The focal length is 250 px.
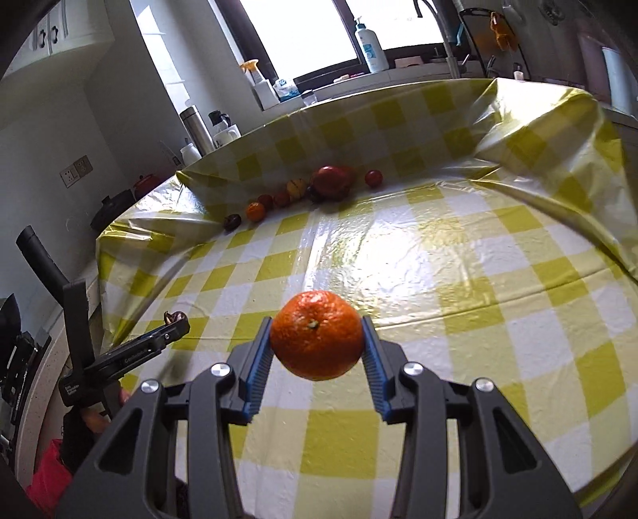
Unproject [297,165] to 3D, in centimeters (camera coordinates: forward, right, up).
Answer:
(50.3, -4.4, 21.1)

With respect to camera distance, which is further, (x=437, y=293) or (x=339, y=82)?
(x=339, y=82)

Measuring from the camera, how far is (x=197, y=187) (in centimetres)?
56.4

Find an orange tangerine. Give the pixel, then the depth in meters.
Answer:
(316, 334), 0.093 meters

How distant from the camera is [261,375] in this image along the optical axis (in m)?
0.081

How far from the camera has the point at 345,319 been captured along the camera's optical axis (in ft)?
0.327

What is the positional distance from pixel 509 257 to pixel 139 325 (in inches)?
23.13

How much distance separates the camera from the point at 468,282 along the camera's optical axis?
0.206 meters

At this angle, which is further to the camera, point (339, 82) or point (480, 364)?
point (339, 82)

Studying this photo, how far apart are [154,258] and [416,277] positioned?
0.506 metres

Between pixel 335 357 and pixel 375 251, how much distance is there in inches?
8.56

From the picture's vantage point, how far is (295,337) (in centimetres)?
9.3

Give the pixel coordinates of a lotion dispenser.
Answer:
[370,43]

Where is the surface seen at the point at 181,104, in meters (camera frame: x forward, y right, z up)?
(0.708, -0.538, 0.627)

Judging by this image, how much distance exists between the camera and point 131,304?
1.271 feet

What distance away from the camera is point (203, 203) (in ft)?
1.826

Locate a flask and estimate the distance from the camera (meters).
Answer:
(197, 130), 0.659 meters

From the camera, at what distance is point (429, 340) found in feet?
0.597

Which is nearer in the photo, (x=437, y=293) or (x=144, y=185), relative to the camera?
(x=437, y=293)

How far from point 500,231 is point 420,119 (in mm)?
293
